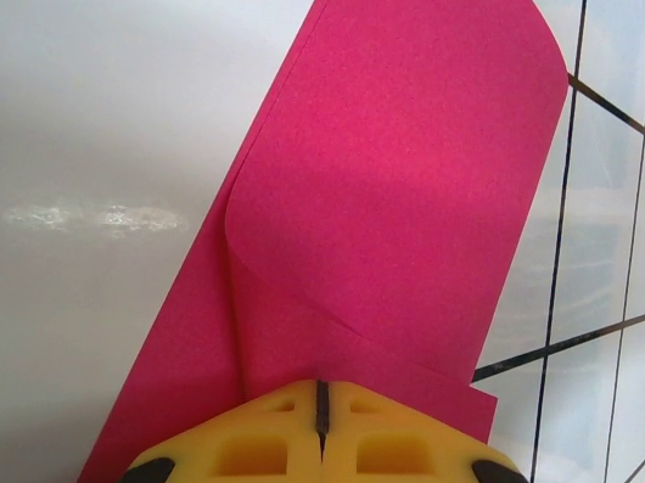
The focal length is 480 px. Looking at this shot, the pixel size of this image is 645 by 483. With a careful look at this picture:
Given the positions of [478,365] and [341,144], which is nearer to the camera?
[341,144]

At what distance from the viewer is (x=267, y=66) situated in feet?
0.269

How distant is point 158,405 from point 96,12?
0.058 meters

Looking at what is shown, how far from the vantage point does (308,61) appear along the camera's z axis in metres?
0.088

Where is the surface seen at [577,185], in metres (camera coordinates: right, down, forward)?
(0.099, -0.022, 0.187)

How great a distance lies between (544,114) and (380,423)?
128 millimetres

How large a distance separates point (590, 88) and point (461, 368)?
0.412 ft

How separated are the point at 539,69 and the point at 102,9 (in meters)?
0.136

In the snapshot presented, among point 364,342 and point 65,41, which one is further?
point 364,342

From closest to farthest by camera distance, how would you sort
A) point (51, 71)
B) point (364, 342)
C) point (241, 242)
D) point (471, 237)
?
point (51, 71), point (241, 242), point (364, 342), point (471, 237)

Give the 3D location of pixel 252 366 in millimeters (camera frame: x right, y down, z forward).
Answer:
(-12, 22, 85)

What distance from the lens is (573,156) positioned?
0.182 m

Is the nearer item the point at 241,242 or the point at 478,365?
the point at 241,242

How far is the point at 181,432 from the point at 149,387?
0.011 m

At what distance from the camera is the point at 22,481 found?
63mm

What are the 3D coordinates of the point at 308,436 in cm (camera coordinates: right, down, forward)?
(-0.2, 2.8, 7.1)

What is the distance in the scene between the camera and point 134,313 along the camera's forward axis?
0.232 feet

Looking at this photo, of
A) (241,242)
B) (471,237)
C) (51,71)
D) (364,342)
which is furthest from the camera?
(471,237)

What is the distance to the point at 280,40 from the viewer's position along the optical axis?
84mm

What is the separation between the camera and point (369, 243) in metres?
0.105

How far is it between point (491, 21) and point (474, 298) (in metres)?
0.077

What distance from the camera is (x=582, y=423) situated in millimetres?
221

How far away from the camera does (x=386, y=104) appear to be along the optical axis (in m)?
0.104
